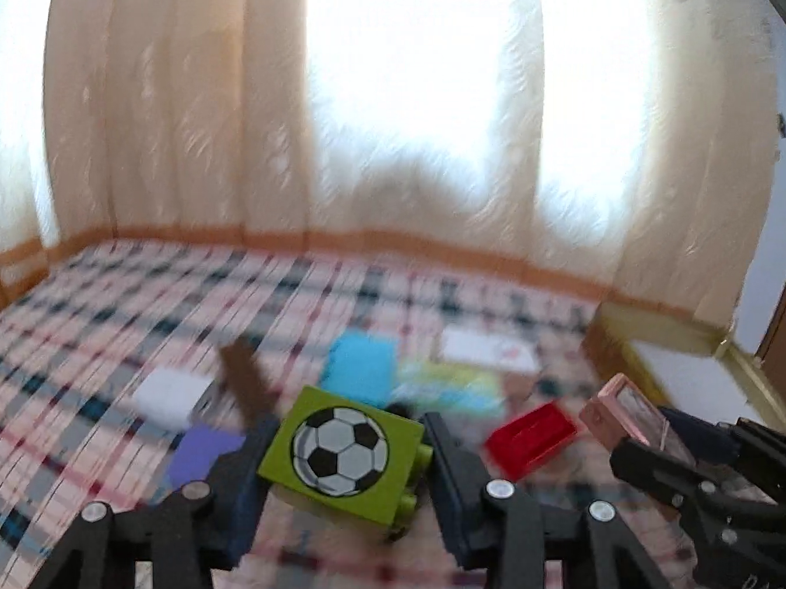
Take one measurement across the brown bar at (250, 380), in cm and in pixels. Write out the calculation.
Actual size: about 2.6 cm
Edges: (228, 391), (264, 375)
Apparent size = sqrt((264 - 228)^2 + (391 - 375)^2) = 39 px
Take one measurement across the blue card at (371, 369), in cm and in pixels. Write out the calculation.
Actual size: about 4.6 cm
Edges: (328, 354), (397, 378)
Apparent size = sqrt((397 - 328)^2 + (378 - 354)^2) = 73 px
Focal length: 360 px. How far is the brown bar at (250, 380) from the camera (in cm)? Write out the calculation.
Depth = focal length * actual size / apparent size = 360 * 2.6 / 39 = 24.0 cm
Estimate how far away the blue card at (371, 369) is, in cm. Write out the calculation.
Depth = focal length * actual size / apparent size = 360 * 4.6 / 73 = 22.7 cm
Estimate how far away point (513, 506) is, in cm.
6.8
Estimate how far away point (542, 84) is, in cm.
26.8
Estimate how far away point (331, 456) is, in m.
0.09
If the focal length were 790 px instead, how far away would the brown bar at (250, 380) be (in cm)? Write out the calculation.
Depth = focal length * actual size / apparent size = 790 * 2.6 / 39 = 52.7 cm
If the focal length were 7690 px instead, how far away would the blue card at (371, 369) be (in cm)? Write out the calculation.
Depth = focal length * actual size / apparent size = 7690 * 4.6 / 73 = 484.6 cm
